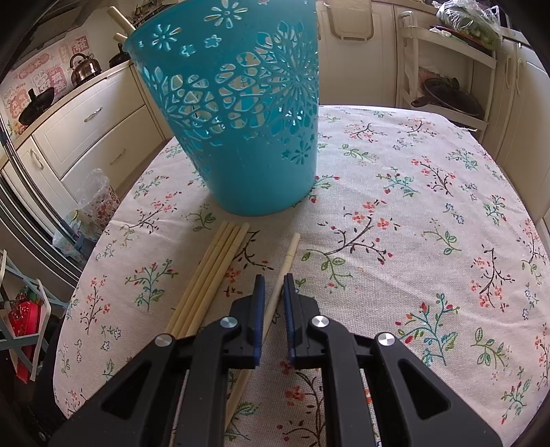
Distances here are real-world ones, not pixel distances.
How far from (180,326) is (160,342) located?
0.06m

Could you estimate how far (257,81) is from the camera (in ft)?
0.28

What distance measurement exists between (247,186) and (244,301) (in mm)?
80

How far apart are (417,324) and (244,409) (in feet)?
0.35

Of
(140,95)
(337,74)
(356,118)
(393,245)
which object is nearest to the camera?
(393,245)

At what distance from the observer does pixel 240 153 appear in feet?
0.40

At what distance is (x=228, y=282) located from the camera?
5.39 inches

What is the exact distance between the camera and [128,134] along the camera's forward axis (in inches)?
39.15

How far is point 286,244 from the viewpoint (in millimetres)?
148

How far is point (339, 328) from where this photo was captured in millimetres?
73

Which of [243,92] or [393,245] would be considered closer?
[243,92]

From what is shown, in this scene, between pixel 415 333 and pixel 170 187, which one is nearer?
pixel 415 333

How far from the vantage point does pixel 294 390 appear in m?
0.09

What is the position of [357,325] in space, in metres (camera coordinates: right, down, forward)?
(0.046, 0.053, 0.104)

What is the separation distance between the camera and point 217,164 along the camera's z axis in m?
0.13

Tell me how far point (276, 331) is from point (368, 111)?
0.32 meters

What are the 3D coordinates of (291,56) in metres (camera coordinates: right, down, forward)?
(0.009, -0.091, 0.083)
